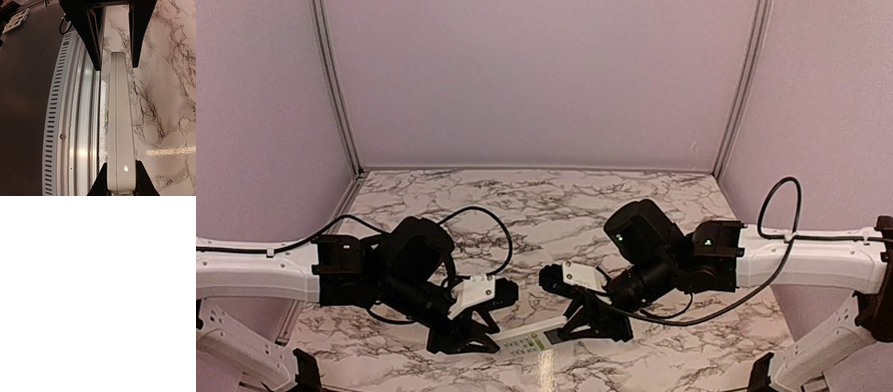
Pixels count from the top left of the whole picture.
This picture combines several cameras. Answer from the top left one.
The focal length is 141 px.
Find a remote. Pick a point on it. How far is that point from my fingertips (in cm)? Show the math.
Where the fingertips would meet: pixel (121, 167), depth ≈ 9.4 cm
Remote: pixel (121, 118), depth ≈ 8.8 cm
Forward = object depth - fingertip depth = 8.8 - 9.4 = -0.6 cm
Right of the fingertips ≈ -0.1 cm
Down from the fingertips ≈ -3.8 cm
Straight-line distance = sqrt(forward^2 + right^2 + down^2) = sqrt((-0.6)^2 + (-0.1)^2 + (-3.8)^2) = 3.8 cm
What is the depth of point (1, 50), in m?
0.450
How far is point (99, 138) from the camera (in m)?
0.257
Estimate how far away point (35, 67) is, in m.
0.356
